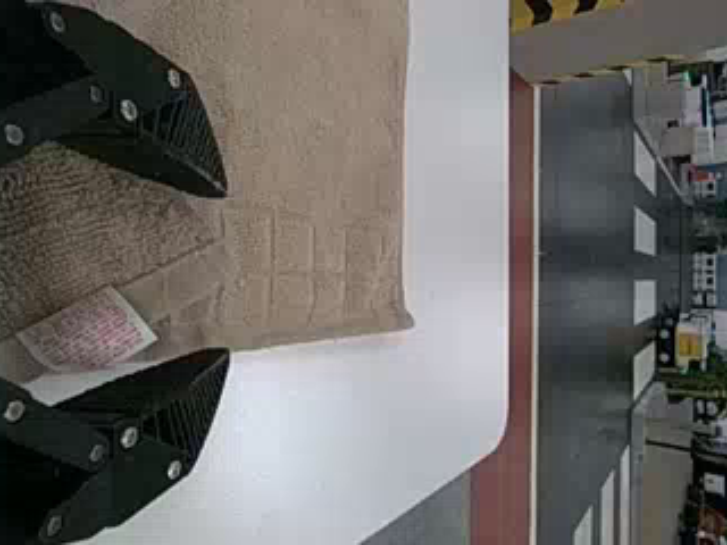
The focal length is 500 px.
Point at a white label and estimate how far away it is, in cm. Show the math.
Pixel: (92, 332)
Edges: (71, 307), (103, 369)
Size in the image = √((103 − 71)² + (369 − 307)²) = 70 px
True size ≈ 2.7 cm
Depth = focal length × true size / size in the image = 500 × 2.7 / 70 = 19.3 cm
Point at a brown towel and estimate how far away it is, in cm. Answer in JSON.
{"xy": [303, 148], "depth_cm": 27.6}
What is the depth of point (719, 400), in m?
7.472
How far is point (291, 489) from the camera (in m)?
0.277
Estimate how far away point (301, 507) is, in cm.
28.3
